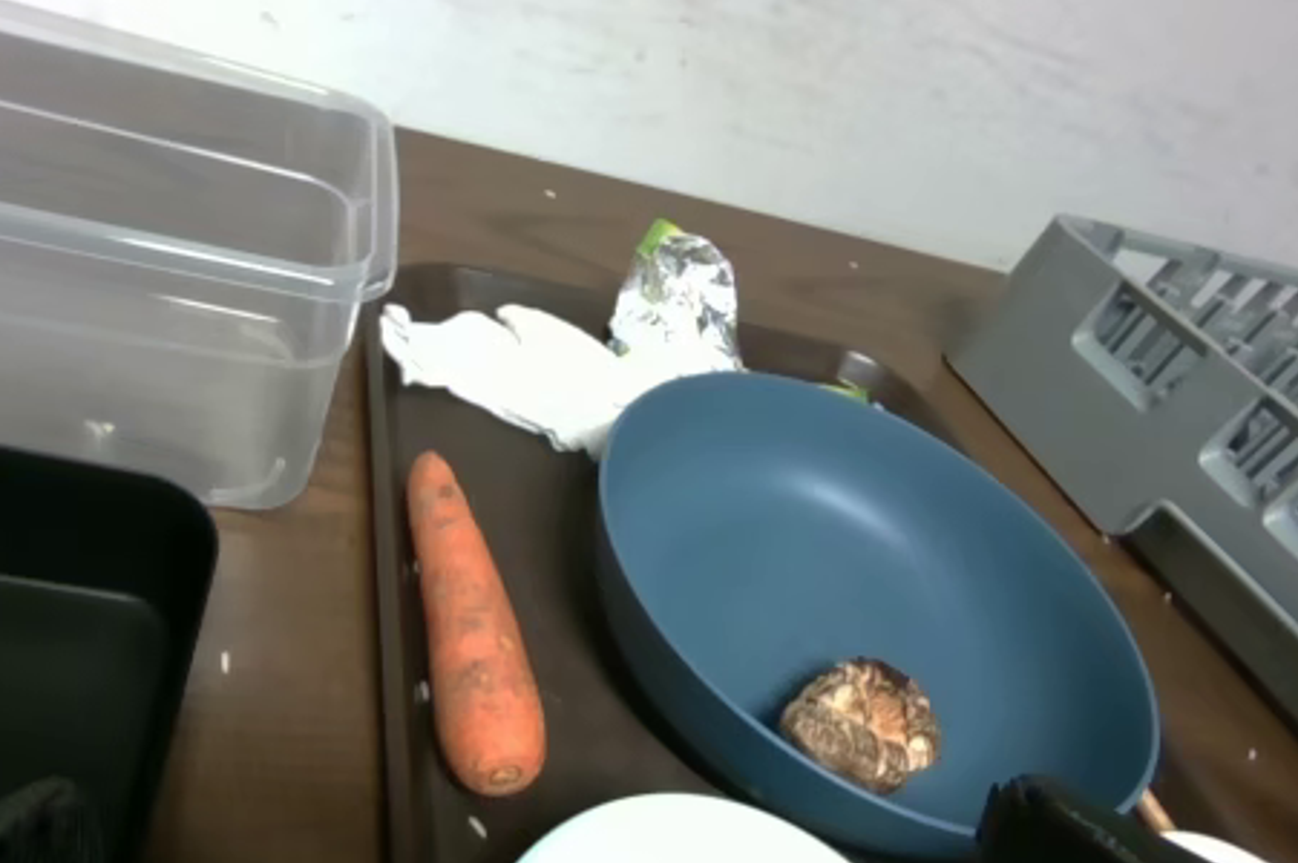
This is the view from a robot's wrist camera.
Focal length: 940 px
Does the carrot measure less than 60 millimetres from side to side? Yes or no?
Yes.

Do you think the white napkin or the carrot is closer to the camera?
The carrot.

Find the real distance, not the image one, between the black tray at (x=617, y=755) and the white napkin at (x=516, y=363). (Unit: millimeters)
About 175 millimetres.

